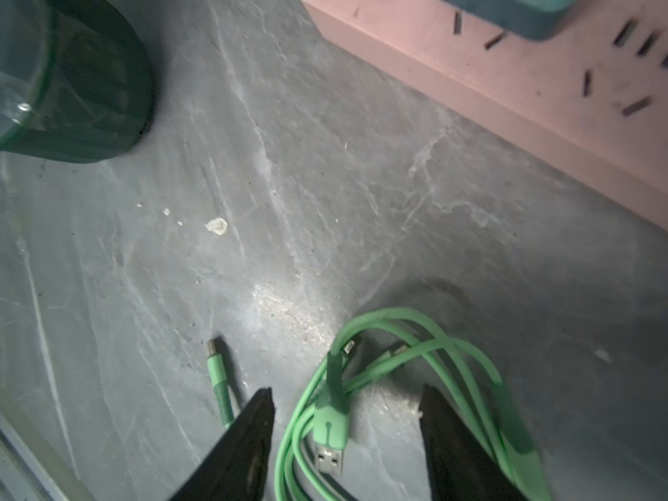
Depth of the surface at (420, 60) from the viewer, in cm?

about 9.4 cm

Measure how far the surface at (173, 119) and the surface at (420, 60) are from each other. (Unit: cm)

about 13.9 cm

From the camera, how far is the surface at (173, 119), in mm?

about 161 mm

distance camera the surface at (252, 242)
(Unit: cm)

about 14.6 cm

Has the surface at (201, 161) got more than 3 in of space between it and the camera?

yep

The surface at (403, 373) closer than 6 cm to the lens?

nope

